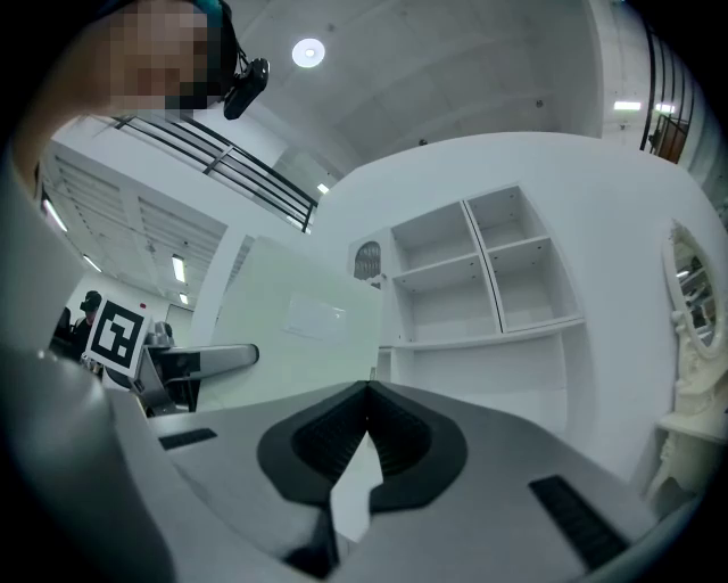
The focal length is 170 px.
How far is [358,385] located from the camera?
101mm

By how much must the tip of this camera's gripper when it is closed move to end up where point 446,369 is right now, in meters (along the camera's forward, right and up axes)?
(0.617, 0.387, -0.309)

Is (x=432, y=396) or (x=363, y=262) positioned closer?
(x=432, y=396)

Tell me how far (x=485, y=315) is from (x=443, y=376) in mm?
343

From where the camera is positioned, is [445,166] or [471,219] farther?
[445,166]

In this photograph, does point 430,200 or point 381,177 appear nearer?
point 430,200

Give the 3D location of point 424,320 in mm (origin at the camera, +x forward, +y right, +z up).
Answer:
(873, 314, -149)

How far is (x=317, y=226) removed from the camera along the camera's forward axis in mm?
2168

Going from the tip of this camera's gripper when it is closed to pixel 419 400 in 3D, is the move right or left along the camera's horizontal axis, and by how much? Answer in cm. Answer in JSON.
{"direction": "right", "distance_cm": 3.5}

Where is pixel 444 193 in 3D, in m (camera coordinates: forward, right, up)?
(1.072, 0.566, 0.714)

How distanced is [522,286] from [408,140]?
4.285 metres

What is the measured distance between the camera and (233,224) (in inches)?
57.22

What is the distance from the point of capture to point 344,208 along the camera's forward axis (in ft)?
6.196

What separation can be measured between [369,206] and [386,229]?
0.817m

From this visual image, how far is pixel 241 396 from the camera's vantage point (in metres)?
0.146

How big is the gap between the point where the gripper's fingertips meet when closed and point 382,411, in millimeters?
30

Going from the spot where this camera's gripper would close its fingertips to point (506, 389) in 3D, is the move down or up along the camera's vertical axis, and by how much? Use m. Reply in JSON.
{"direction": "down", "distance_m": 0.359}

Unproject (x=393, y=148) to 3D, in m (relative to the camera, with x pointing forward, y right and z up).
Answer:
(3.411, 0.665, 3.469)

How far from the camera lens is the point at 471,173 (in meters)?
0.978

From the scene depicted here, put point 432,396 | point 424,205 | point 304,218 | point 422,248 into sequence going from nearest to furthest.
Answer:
point 432,396 < point 422,248 < point 424,205 < point 304,218

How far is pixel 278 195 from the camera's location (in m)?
2.076

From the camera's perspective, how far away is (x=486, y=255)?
1.857 ft

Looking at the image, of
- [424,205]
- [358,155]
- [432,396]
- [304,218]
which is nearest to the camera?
[432,396]

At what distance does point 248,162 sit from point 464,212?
281.8 centimetres

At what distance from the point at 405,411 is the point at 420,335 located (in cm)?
85.2

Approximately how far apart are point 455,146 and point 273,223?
2.071 m

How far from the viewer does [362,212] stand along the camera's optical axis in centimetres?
160.9
